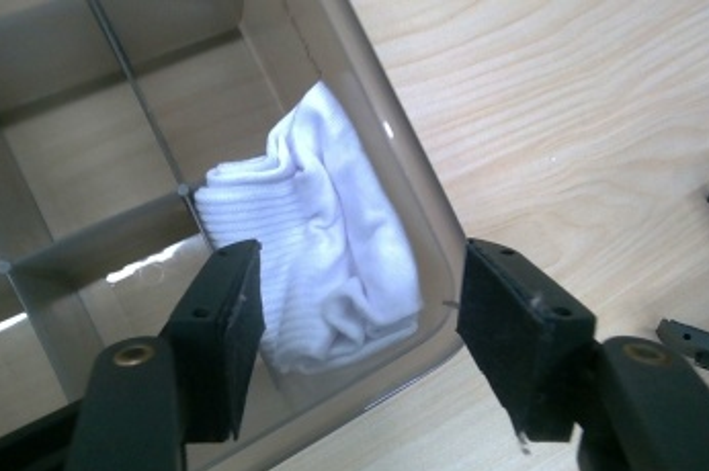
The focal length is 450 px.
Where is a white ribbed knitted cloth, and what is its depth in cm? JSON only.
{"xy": [296, 199], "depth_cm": 15.1}
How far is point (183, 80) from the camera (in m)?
0.200
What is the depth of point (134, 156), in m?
0.193
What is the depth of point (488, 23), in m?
0.233
